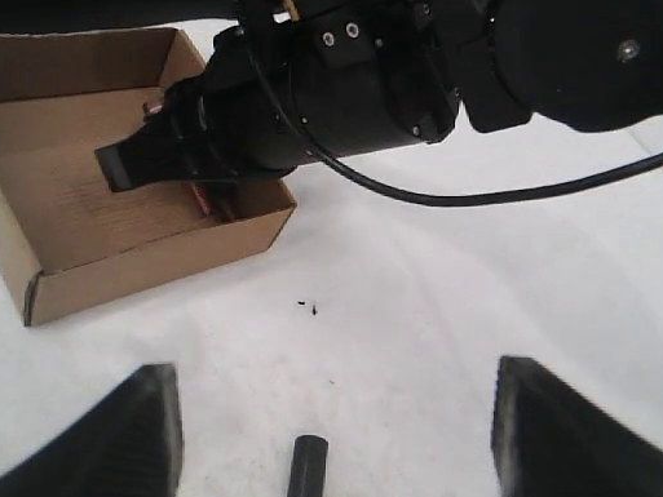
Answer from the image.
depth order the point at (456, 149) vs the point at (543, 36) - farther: the point at (456, 149)
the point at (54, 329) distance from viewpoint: 12.6 inches
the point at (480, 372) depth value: 16.5 inches
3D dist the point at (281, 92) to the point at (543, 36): 4.3 inches
